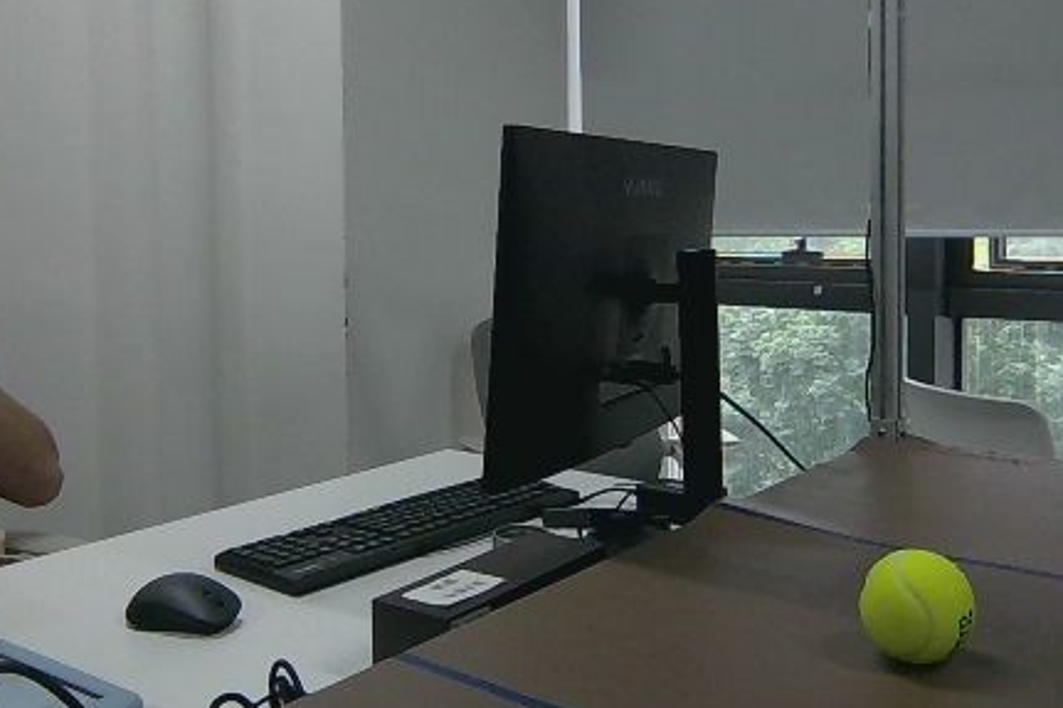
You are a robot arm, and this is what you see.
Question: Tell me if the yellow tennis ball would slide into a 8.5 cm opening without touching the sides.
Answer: Yes

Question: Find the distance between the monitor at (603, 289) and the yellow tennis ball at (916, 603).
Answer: 50.1 cm

